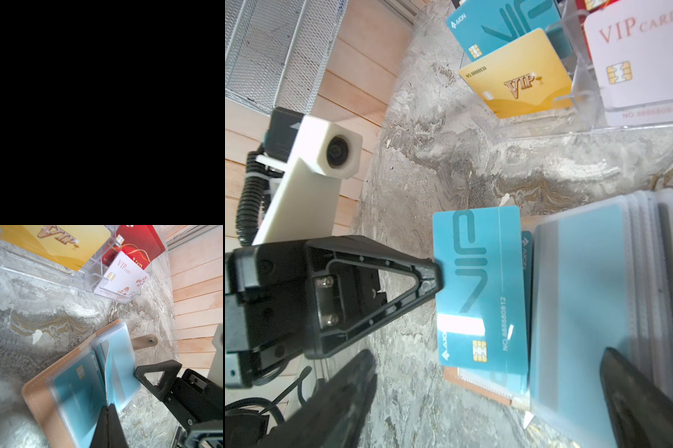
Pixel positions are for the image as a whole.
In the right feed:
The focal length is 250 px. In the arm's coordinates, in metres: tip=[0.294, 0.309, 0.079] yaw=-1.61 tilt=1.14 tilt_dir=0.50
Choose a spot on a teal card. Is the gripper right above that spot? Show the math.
Teal card: at (478, 286)
Going straight down, the gripper lands at: (550, 357)
Gap right in the picture ≈ -0.029 m
Gap up in the picture ≈ 0.033 m
Picture right, in the arm's axes = (cos(yaw), sin(yaw)) = (cos(-1.61), sin(-1.61)) = (-0.039, -0.999)
Picture up, in the arm's axes = (-sin(yaw), cos(yaw)) = (0.999, -0.039)
Move = gap right · picture right + gap up · picture up = -0.029 · (-0.039, -0.999) + 0.033 · (0.999, -0.039) = (0.034, 0.028) m
Goal = tip + move = (0.294, 0.309) + (0.034, 0.028) = (0.328, 0.337) m
Distance to move = √(0.034² + 0.028²) = 0.044 m
Lined up (within 0.02 m)? 0.044 ≥ 0.02, so no
